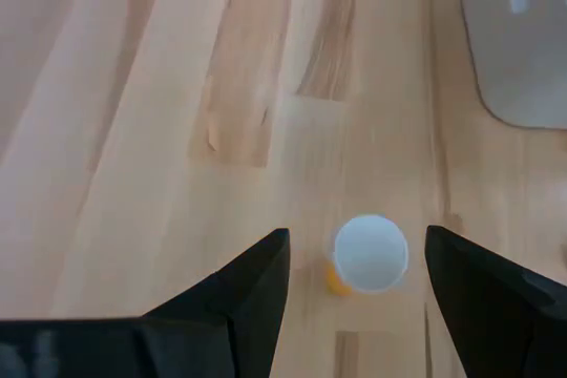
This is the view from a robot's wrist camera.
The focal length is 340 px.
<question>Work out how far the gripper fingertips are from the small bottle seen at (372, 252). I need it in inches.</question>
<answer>0.4 in.</answer>
